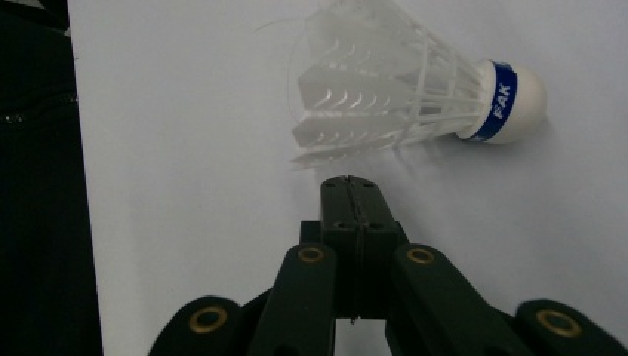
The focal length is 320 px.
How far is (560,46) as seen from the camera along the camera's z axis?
11.5 centimetres

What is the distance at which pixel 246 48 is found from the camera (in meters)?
0.145

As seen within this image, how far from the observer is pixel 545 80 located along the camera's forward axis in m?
0.113

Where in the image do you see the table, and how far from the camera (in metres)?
[184, 149], 0.139 metres

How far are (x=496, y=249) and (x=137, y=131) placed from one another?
0.504 ft

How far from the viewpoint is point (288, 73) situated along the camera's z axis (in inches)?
5.39

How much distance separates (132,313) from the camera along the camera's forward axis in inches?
4.91

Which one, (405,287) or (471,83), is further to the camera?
(471,83)

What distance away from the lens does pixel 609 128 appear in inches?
4.14

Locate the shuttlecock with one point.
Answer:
(413, 89)

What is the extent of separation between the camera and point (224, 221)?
0.126 meters

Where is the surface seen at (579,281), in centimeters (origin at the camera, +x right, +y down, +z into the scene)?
(8.0, 3.1, 9.6)

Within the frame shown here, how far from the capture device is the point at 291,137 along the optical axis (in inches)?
5.08

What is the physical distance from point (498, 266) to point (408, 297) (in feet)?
0.190

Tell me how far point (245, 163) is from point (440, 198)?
75 mm

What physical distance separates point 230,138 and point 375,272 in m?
0.087

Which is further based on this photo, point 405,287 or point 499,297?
point 499,297

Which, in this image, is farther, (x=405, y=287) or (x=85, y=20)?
(x=85, y=20)

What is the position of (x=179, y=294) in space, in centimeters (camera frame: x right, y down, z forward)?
(-5.1, 4.4, 12.2)
